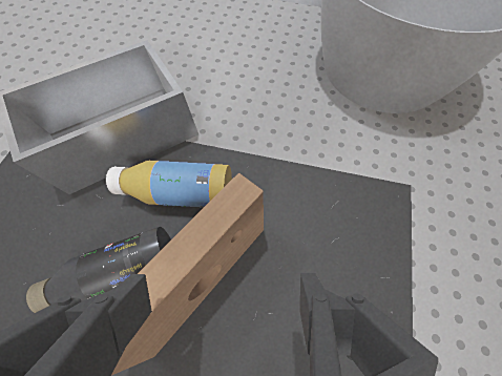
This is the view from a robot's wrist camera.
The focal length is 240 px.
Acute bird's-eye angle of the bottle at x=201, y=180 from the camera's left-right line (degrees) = 5
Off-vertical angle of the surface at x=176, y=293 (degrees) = 1
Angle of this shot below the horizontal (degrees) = 62
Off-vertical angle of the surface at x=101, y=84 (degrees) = 0
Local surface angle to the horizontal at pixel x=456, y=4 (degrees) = 78
